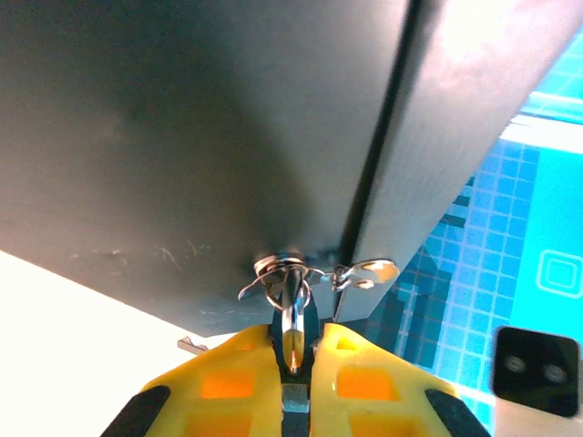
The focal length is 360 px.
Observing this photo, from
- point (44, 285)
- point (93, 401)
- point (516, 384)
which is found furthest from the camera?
point (516, 384)

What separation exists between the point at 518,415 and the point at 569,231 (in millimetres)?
588

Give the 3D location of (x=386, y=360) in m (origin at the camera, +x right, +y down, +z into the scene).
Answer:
(0.019, 0.029, 0.071)

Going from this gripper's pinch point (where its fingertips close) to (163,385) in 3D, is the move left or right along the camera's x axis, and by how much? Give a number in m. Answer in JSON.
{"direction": "left", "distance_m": 0.024}

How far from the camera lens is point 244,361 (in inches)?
2.82

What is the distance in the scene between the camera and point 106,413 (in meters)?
0.195

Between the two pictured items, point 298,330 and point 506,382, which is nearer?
point 298,330

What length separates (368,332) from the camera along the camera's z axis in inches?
25.55

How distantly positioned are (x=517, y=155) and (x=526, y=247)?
180 mm

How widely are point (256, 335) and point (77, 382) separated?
134 mm

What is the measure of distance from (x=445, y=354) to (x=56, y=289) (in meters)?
0.643

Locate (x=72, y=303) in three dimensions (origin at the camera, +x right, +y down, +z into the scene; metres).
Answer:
(-0.094, 0.037, 0.150)

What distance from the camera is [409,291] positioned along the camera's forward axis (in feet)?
2.153

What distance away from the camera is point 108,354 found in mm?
185

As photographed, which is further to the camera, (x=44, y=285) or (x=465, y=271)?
(x=465, y=271)

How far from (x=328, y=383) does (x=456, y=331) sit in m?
0.658

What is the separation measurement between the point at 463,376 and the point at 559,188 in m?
0.392

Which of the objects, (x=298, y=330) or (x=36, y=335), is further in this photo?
(x=36, y=335)

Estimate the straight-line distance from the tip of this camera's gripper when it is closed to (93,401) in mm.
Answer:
150

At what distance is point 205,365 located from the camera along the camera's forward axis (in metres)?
0.070

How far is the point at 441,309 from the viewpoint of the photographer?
64.1 cm

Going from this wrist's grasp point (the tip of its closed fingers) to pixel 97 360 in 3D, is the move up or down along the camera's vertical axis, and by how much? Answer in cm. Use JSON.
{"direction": "down", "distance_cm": 3.8}

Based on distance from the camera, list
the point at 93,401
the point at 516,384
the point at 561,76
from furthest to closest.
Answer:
the point at 561,76 > the point at 516,384 > the point at 93,401

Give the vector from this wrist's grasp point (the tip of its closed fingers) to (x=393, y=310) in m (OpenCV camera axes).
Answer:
(0.186, 0.137, 0.559)

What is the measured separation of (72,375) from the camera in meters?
0.162

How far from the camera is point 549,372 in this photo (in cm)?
19.6

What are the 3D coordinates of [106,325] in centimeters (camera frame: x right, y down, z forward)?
(-9.3, 5.4, 17.7)
